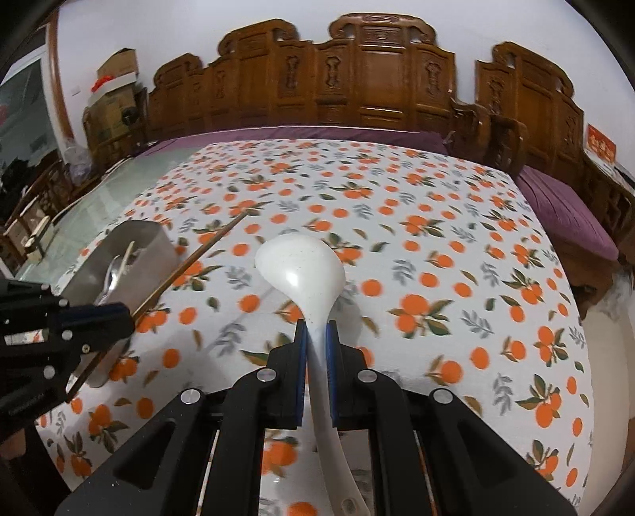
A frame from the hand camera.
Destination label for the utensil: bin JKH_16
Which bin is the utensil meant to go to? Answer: The utensil should go to bin JKH_16.
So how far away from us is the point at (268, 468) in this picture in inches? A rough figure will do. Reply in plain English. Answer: I'd say 5 inches.
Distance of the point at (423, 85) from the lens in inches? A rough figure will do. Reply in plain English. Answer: About 32 inches from the camera.
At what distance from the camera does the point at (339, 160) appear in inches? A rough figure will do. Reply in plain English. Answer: Somewhere near 18 inches.
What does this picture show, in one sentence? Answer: It shows a gripper holding a pale spoon above a dining table with a fruit-patterned cover, with carved wooden furniture in the background.
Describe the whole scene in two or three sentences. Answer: A black gripper holds a white spoon over a table covered with a white cloth printed with oranges and leaves. A metal container with utensils and a thin wooden stick are on the left side. Carved wooden seating with purple cushions stands behind the table against a pale wall.
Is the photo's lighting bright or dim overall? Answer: Fairly bright
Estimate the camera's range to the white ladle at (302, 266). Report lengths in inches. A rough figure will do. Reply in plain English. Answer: The camera is 5 inches from the white ladle at (302, 266).
